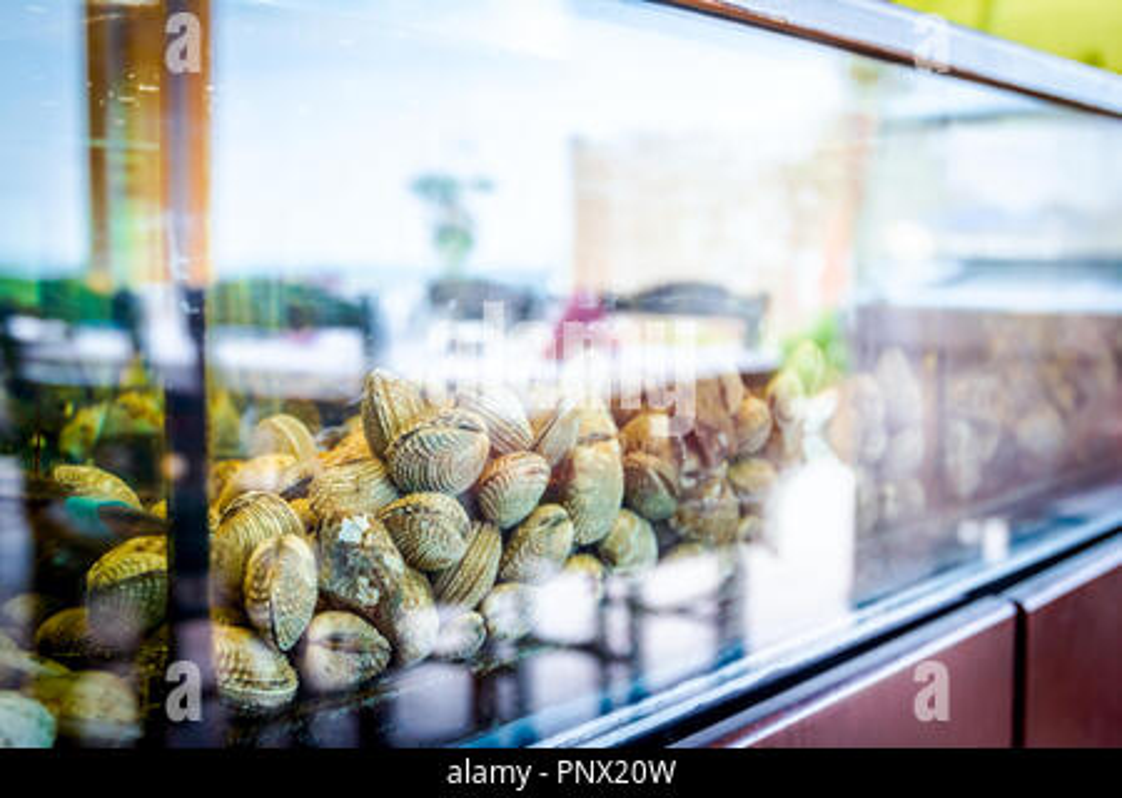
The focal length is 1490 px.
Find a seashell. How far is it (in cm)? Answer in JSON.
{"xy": [280, 589], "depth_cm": 67.0}
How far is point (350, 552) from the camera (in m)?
0.69
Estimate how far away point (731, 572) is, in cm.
85.2
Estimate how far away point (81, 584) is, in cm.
68.1
